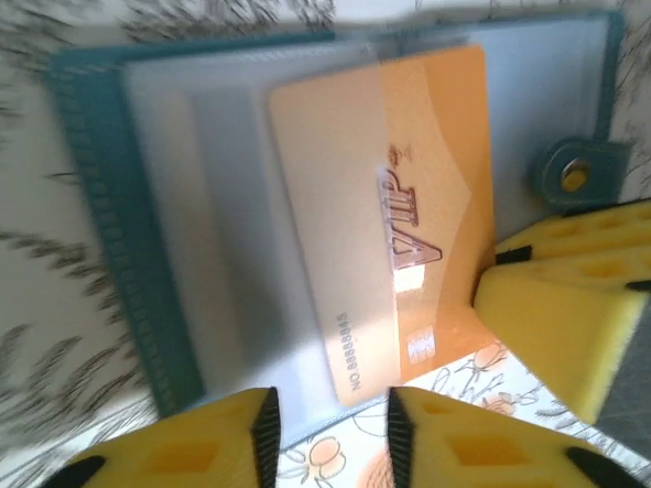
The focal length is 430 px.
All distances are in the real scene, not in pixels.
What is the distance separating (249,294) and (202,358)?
2.0cm

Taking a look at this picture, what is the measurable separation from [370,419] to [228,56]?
0.114 meters

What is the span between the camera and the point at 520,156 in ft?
0.438

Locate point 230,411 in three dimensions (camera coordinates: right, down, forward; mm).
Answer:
(-17, 30, 77)

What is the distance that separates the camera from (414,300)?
12.1 cm

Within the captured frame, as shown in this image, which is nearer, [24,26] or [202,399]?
[24,26]

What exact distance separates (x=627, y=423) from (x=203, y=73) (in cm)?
12.2

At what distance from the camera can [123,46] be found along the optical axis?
0.081m

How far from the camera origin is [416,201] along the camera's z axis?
11.1 cm

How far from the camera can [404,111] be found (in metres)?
0.101

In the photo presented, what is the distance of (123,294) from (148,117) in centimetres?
3.8

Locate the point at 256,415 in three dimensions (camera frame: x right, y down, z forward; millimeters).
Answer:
(-12, 30, 75)

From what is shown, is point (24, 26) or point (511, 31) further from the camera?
point (511, 31)

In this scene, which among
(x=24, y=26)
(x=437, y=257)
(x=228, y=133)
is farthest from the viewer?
(x=437, y=257)

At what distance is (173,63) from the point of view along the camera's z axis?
0.086 m

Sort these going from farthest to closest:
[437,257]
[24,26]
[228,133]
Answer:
[437,257]
[228,133]
[24,26]

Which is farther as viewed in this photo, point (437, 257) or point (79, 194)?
point (437, 257)

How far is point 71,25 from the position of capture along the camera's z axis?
3.02 inches

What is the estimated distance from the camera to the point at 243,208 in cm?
10.1

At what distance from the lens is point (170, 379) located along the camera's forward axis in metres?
0.103

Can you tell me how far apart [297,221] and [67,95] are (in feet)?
0.174

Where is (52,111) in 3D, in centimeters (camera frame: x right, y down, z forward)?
(-5.0, -2.4, 7.9)

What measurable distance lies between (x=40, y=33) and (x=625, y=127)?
185 millimetres
